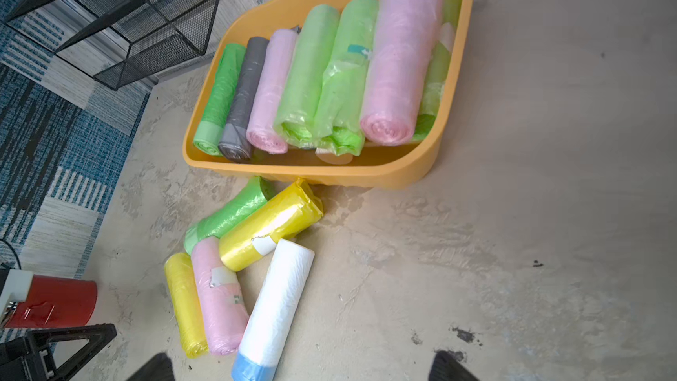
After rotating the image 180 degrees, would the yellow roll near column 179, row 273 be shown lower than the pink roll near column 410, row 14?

No.

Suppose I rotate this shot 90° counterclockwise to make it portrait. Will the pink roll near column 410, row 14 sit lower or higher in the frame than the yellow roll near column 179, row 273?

Higher.

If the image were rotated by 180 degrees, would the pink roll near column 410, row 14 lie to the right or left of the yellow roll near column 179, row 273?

Left.

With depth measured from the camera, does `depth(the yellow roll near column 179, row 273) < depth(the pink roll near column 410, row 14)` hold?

No.

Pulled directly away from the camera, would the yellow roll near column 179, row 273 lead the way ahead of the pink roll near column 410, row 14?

Yes.

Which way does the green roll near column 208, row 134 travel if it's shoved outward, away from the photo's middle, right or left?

Left.

